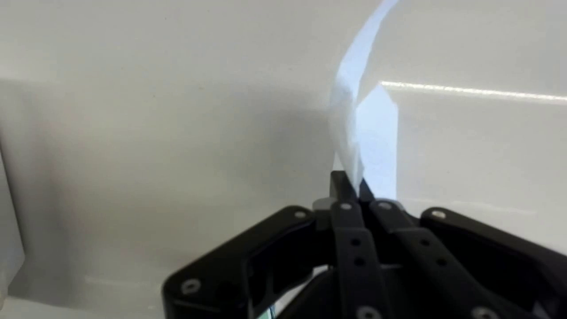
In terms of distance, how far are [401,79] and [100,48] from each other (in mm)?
236

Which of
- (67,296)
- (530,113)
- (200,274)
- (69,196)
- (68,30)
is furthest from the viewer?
(67,296)

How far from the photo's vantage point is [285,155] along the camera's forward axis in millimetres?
270

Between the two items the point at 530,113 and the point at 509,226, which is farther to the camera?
the point at 509,226

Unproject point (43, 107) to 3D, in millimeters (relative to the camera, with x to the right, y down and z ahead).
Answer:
(-213, -47, 286)

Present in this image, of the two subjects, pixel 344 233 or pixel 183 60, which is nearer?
pixel 344 233

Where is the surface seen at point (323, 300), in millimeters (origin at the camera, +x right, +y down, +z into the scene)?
(10, 36, 83)

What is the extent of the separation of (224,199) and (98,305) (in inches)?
8.13

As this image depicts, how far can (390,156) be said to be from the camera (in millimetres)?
255

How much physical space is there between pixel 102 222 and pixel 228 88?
0.623 feet

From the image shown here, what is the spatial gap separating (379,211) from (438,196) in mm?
165

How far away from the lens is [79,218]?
32.2cm

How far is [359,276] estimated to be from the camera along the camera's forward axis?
81 millimetres

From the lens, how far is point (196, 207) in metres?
0.300

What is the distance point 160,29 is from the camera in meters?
0.249

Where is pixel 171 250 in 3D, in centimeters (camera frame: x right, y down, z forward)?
(-11.2, 8.8, 32.1)

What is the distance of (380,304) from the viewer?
7.1cm

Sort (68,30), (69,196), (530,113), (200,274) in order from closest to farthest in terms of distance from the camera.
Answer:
1. (200,274)
2. (530,113)
3. (68,30)
4. (69,196)

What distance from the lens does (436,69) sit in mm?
232

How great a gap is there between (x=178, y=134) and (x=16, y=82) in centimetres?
14.8

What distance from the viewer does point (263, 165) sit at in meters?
0.276

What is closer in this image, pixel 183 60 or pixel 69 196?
pixel 183 60

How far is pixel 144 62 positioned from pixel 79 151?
0.109 meters
